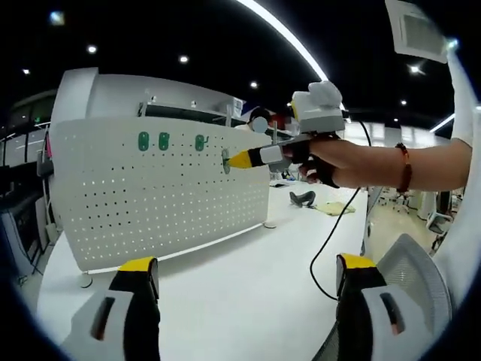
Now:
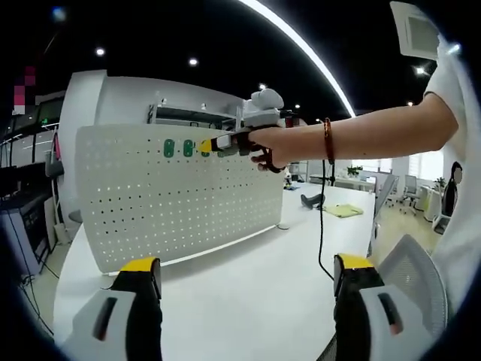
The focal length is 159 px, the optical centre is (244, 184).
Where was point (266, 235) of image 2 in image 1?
[253, 234]
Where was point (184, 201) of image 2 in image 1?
[169, 196]
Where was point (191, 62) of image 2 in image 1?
[181, 59]
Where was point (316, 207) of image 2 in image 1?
[305, 205]
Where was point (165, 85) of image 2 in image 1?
[156, 83]
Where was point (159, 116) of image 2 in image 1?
[148, 114]
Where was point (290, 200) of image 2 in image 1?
[277, 197]
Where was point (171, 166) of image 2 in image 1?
[156, 160]
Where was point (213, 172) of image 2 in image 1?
[199, 167]
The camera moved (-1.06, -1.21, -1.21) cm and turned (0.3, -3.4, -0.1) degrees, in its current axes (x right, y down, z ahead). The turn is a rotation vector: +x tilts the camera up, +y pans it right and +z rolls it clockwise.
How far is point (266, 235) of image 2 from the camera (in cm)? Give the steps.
Match in image 1: (253, 234)
Lens distortion: small
With the camera's turn undone = (253, 234) rotated by (-0.3, 3.4, 0.1) degrees = (262, 235)
Parallax in x = 262 - 266 = -4 px, too small to triangulate
Estimated depth: about 59.6 cm
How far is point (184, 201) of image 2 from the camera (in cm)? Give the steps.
Match in image 1: (169, 196)
Lens distortion: too large to triangulate
Estimated depth: about 39.5 cm
